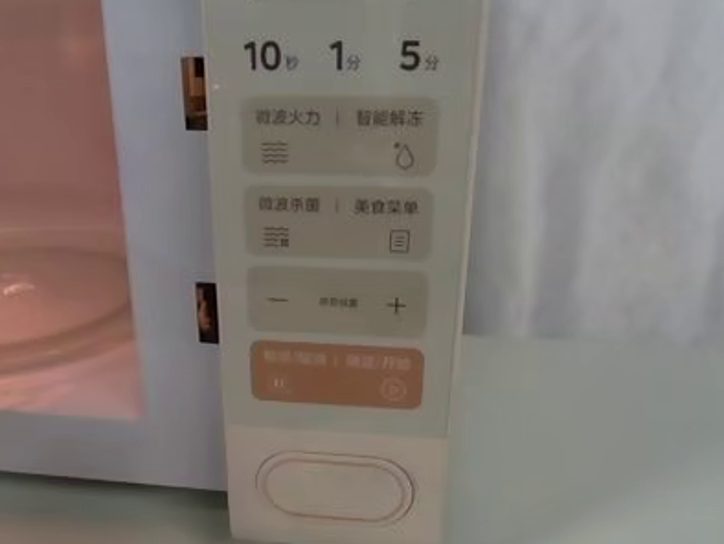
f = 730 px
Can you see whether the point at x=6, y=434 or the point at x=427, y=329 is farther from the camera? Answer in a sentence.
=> It's the point at x=6, y=434.
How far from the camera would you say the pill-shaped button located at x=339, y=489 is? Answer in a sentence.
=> It's roughly 25.9 cm from the lens.
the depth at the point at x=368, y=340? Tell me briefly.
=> Depth: 23.9 cm.
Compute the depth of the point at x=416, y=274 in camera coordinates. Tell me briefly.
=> 23.1 cm or so.
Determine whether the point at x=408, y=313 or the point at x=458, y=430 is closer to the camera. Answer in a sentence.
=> The point at x=408, y=313 is the nearer one.
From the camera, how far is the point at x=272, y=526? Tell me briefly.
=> Maybe 26.7 cm.
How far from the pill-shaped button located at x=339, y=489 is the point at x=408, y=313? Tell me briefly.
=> ~7.4 cm
